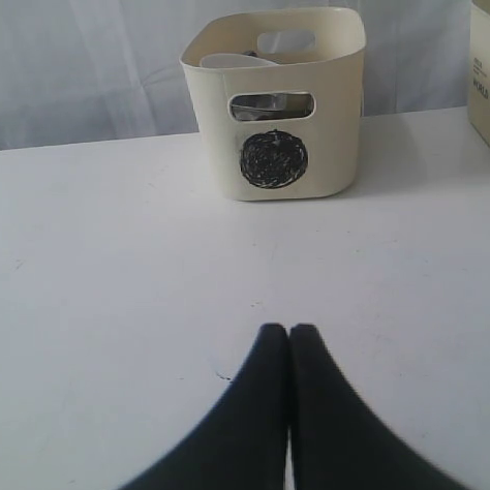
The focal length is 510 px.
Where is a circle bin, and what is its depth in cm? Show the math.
Location: (279, 123)
Opposite edges: (194, 109), (361, 99)
Apparent size = √((361 - 194)² + (109 - 99)²) = 167 px
Real size ≈ 15.7 cm
Distance from the camera = focal length × real size / apparent size = 510 × 15.7 / 167 = 47.9 cm
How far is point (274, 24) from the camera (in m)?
0.646
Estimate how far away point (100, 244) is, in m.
0.492
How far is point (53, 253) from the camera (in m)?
0.485
